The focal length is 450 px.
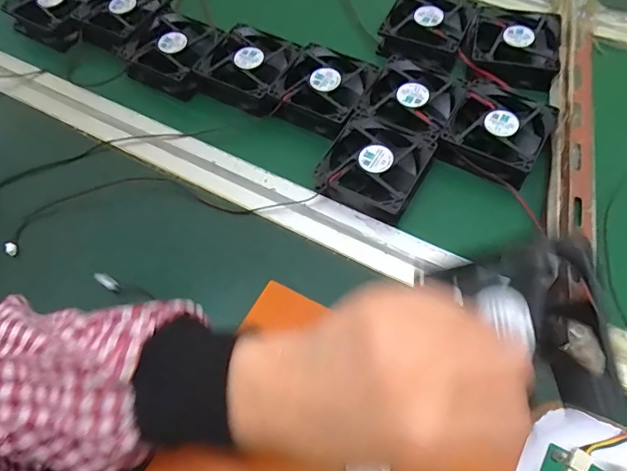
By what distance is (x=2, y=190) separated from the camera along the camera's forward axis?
0.41 meters

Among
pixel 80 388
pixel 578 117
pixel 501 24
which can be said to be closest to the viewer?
pixel 80 388

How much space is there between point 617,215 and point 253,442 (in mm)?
483

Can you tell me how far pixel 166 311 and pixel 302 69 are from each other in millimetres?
301

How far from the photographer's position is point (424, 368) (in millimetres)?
157

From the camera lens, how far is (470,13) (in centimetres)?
48.1

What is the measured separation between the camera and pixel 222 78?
1.503 ft

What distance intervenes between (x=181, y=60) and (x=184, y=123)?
0.06 meters

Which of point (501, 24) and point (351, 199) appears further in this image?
point (501, 24)

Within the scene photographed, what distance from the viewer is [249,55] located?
45.9cm

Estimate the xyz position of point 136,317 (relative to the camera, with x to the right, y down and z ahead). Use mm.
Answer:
(-92, 44, 230)

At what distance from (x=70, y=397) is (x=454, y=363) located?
6.77 inches

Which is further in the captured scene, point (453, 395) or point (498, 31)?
point (498, 31)

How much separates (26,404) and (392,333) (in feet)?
0.59

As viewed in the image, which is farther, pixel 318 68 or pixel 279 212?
pixel 318 68

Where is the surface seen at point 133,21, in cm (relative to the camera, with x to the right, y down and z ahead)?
(-18.5, -21.4, 49.8)

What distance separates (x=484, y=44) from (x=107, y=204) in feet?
1.28

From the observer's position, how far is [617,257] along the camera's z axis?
487 millimetres

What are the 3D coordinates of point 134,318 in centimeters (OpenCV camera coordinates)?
(-9.3, 4.4, 22.9)

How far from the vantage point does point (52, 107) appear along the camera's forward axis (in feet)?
1.80

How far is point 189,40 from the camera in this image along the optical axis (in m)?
0.48

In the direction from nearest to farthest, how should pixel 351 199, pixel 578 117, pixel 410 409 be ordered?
1. pixel 410 409
2. pixel 351 199
3. pixel 578 117

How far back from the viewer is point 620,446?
0.26 metres
